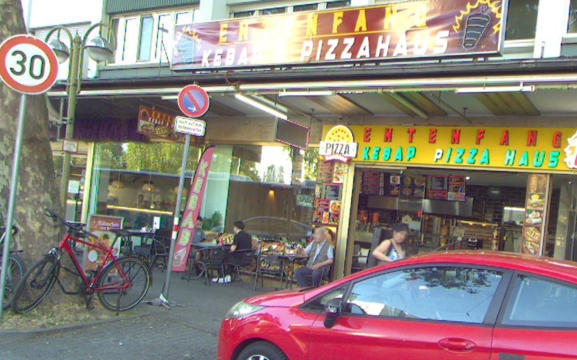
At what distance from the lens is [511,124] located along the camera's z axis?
31.1 feet

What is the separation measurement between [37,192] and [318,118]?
583 cm

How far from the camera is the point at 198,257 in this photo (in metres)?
12.0

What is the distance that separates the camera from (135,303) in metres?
7.58

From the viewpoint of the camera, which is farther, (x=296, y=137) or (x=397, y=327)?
(x=296, y=137)

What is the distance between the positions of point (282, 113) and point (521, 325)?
8.45 m

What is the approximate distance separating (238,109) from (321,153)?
227 centimetres

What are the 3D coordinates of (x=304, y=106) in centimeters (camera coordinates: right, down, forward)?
(32, -129, 1112)

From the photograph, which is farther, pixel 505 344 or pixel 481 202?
pixel 481 202

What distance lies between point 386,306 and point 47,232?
15.2 feet

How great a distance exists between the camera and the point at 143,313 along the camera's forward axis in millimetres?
7767

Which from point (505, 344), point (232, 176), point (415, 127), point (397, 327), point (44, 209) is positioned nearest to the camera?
point (505, 344)

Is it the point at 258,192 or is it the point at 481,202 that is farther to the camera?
the point at 481,202

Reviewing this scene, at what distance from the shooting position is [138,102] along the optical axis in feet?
42.3

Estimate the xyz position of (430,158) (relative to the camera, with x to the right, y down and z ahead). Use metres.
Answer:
(2.45, -0.36, 10.12)

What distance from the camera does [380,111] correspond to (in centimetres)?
1052

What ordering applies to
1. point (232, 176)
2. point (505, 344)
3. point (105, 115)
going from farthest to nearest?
point (105, 115)
point (232, 176)
point (505, 344)

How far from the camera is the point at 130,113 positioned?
1418 centimetres

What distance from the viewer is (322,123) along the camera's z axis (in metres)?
11.5

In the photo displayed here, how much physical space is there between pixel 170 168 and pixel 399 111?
13.0 m

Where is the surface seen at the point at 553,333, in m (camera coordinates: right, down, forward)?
(1.67, 0.92, 3.53)

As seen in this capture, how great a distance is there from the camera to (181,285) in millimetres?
11003

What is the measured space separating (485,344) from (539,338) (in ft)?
1.11
